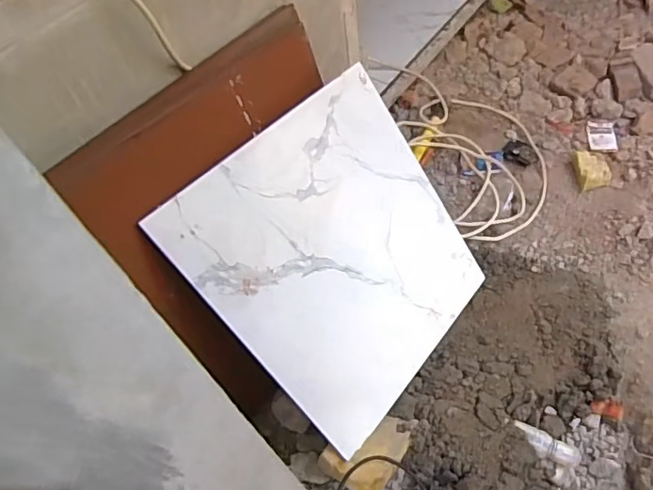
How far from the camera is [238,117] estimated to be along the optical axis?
84.1cm

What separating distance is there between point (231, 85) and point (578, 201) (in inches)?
32.50

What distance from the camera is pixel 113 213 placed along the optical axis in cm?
79.7

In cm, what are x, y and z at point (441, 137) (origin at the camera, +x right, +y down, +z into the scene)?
(27.9, -25.5, 127.9)

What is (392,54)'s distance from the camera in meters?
1.41

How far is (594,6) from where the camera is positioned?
62.51 inches

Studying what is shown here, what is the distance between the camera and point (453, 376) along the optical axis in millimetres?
977

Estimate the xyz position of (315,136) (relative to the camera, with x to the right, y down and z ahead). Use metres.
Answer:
(-0.013, -0.174, 0.899)

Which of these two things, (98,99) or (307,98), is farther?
(307,98)

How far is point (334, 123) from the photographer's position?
920 mm

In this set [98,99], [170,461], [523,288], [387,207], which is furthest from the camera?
[523,288]

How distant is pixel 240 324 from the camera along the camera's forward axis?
794 millimetres

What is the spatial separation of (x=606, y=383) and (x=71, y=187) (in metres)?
0.94

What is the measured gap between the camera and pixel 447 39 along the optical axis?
1.49m

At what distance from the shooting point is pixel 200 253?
77.2cm

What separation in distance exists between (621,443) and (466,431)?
1.000 ft

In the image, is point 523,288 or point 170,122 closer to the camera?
point 170,122

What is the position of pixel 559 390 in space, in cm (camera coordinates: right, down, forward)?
(44.5, 27.8, 96.2)

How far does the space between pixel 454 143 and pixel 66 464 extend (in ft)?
3.74

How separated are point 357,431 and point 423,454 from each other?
0.12 m

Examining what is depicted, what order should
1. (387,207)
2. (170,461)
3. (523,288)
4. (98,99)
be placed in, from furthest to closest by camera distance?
1. (523,288)
2. (387,207)
3. (98,99)
4. (170,461)

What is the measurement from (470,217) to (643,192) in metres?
0.43

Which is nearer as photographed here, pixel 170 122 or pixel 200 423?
pixel 200 423
